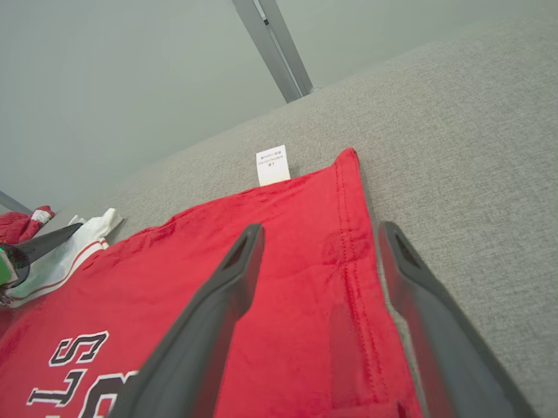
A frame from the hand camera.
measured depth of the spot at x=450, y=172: 6.7 inches.
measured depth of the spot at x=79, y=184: 33.8 inches.
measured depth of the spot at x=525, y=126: 6.5 inches.
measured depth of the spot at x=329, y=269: 6.4 inches.
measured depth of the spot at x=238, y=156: 12.4 inches.
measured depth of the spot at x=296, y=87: 23.8 inches.
